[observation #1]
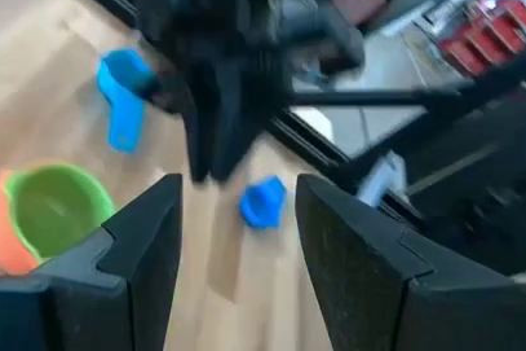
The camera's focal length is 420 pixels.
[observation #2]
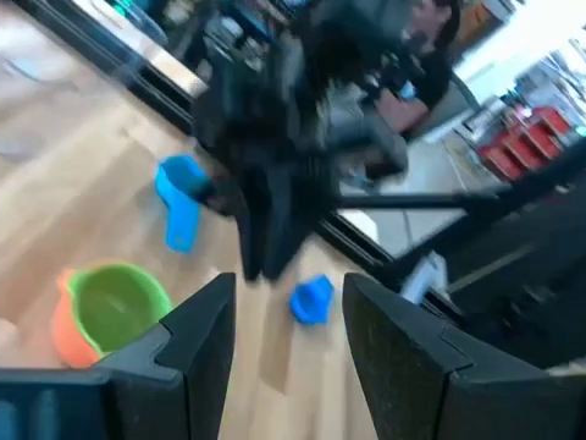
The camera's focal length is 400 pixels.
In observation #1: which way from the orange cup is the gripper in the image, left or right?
right
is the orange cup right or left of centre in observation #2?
left
